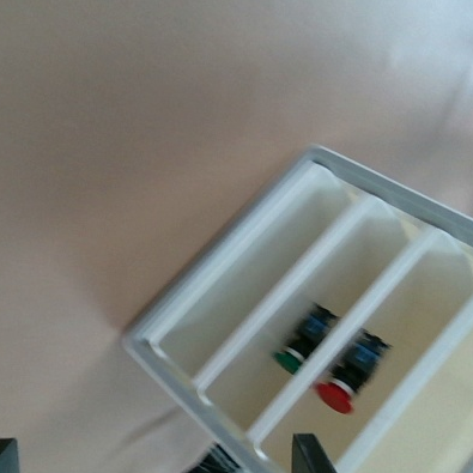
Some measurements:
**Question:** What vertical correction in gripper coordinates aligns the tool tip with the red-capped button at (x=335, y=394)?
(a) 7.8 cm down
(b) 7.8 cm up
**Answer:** a

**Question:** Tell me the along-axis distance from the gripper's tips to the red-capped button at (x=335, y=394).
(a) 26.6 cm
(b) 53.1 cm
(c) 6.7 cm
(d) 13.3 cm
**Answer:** a

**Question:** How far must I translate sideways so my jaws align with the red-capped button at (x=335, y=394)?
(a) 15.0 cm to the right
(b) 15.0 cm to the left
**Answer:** a

